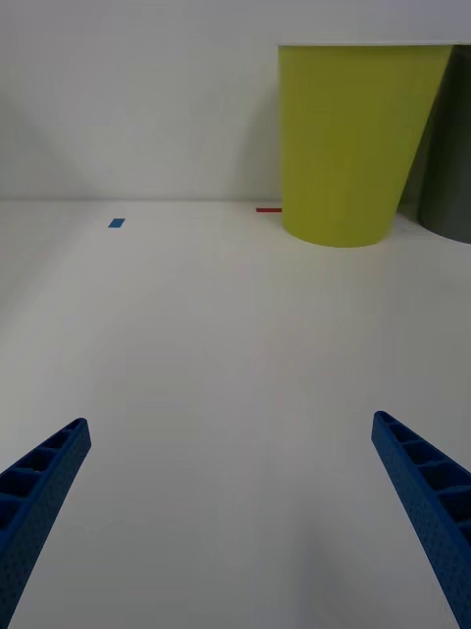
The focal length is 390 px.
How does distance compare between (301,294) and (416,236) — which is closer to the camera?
(301,294)

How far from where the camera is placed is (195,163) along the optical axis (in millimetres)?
631

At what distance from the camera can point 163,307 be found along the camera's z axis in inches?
16.07

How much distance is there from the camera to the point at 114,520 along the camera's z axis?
227 mm

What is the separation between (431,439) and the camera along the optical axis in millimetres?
271

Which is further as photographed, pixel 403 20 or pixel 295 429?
pixel 403 20

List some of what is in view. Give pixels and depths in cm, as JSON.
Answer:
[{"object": "light green bin", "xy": [352, 143], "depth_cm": 43.9}]

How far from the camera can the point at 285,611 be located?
190 millimetres

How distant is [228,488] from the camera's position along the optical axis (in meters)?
0.243

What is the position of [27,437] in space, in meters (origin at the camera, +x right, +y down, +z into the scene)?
(-0.148, 0.087, 0.275)

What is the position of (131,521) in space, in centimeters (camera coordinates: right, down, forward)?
(-6.1, 12.1, 22.7)

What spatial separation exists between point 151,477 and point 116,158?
54.4 centimetres

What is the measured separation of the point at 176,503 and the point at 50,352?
193 mm

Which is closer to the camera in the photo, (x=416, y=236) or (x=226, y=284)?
(x=226, y=284)

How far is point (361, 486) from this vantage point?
0.244 meters

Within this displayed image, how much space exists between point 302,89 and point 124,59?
28.7 centimetres

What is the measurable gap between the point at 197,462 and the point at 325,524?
3.47 inches

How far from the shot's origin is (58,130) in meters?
0.606
